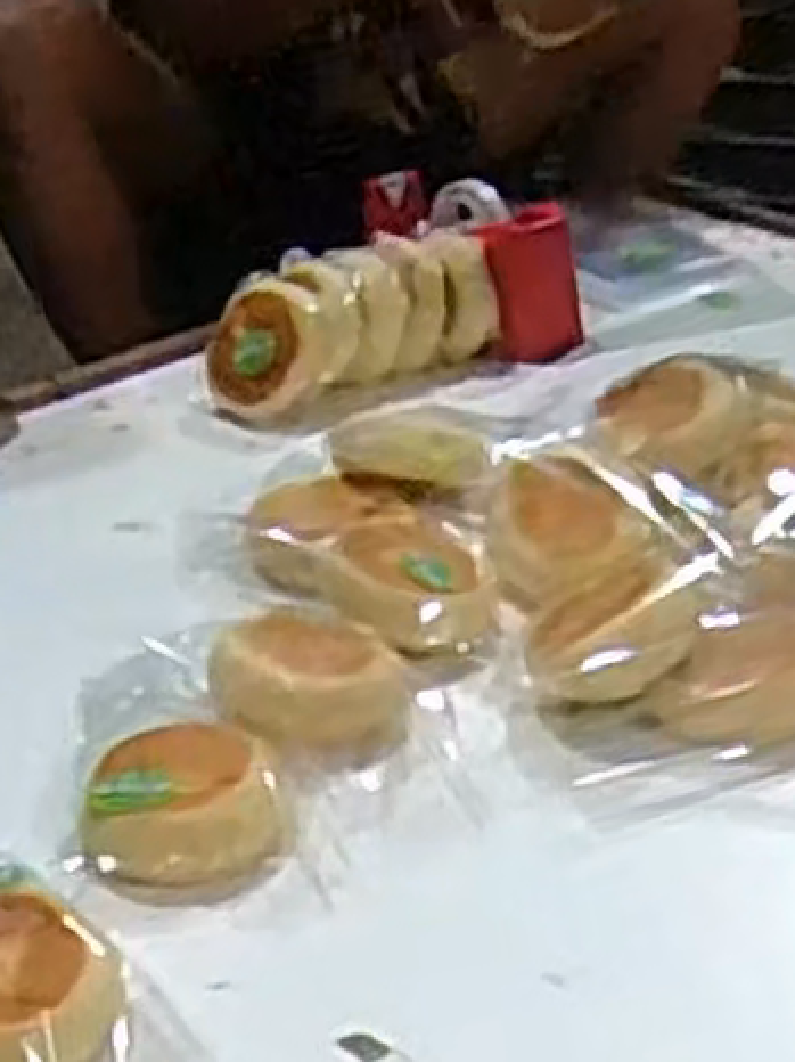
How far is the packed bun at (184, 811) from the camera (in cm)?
77.0
